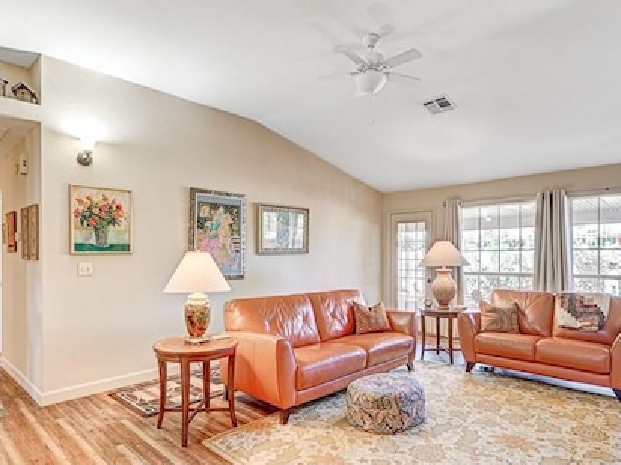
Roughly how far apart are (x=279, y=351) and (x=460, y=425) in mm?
1514

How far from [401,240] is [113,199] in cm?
472

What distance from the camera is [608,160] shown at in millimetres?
5040

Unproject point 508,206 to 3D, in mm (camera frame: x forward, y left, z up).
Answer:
(6009, -2897, 362)

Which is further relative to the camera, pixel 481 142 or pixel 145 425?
pixel 481 142

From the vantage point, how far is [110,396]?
12.7 ft

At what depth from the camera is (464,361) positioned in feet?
16.0

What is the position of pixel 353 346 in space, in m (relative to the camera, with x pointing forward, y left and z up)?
(3.84, -0.41, -1.08)

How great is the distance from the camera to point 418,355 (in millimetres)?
5298

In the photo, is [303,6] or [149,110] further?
[149,110]

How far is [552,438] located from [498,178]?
4.02 metres

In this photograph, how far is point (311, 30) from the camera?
10.7ft

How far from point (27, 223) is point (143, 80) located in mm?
1780

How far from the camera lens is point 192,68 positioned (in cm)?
397

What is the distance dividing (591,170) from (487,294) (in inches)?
84.9

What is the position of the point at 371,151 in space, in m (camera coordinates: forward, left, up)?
(5.82, -0.86, 1.12)

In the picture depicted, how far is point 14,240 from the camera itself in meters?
4.50

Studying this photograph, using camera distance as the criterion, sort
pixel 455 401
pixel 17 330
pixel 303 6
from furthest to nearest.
1. pixel 17 330
2. pixel 455 401
3. pixel 303 6

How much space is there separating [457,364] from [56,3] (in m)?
5.08

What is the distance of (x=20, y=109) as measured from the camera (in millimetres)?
3647

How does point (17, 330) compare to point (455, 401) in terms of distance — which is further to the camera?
point (17, 330)

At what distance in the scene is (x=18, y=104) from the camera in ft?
11.9

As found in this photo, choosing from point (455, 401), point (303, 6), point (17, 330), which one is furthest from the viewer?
point (17, 330)
